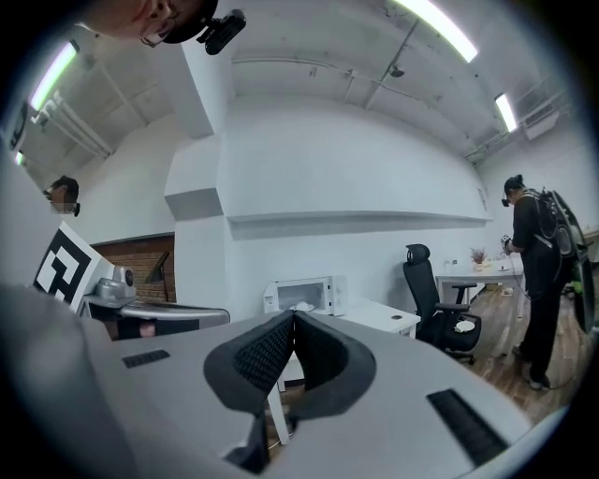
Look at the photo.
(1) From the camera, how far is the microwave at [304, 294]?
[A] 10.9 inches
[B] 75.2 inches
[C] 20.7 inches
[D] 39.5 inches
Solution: D
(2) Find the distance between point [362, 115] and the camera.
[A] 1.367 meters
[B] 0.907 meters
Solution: A
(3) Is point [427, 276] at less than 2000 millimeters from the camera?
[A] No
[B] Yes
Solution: B
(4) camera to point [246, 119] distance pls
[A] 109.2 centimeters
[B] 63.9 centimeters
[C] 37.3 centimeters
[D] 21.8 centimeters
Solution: A
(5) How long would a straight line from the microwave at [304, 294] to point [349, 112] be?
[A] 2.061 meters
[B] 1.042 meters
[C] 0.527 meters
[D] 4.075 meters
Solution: A
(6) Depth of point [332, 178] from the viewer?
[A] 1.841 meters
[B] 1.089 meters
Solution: B
